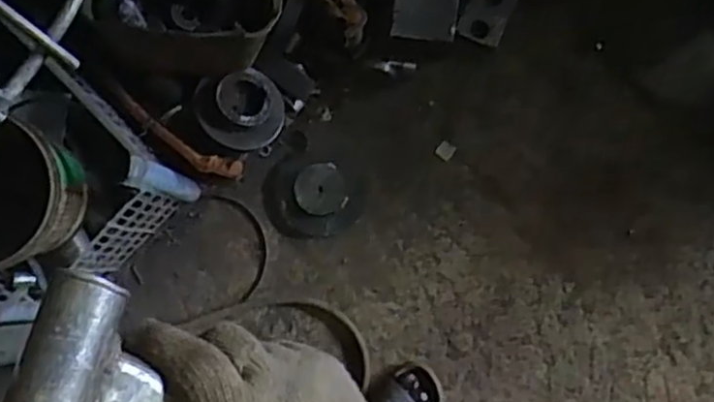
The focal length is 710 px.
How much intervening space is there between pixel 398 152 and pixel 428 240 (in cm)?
15.0

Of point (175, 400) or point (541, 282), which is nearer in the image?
point (175, 400)

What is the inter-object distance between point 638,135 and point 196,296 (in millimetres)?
747

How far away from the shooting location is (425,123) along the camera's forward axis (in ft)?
3.76

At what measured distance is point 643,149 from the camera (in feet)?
3.65

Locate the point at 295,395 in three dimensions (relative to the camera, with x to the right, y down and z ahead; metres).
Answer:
(-0.026, 0.084, 0.306)

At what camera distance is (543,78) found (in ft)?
3.81

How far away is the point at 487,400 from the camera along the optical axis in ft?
3.67

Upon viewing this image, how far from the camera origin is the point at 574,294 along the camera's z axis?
3.682 ft

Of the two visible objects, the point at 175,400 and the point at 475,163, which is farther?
the point at 475,163

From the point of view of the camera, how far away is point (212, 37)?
1005 millimetres

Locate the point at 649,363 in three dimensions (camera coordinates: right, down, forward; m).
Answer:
(0.452, 0.252, 1.110)

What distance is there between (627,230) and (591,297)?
0.12 meters

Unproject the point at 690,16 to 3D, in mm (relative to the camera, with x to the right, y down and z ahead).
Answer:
(506, -280, 1082)

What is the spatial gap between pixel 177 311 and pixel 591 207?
26.88 inches

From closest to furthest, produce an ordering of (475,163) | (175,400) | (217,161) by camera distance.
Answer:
1. (175,400)
2. (217,161)
3. (475,163)

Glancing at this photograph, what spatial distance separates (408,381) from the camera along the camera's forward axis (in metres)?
1.10

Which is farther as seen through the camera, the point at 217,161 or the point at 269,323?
the point at 269,323

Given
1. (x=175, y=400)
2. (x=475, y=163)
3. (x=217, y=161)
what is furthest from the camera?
(x=475, y=163)

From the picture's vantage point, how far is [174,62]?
3.315ft

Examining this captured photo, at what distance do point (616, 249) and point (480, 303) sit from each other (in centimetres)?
23.1

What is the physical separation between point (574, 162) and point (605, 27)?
8.61 inches

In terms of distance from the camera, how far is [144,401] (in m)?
0.29
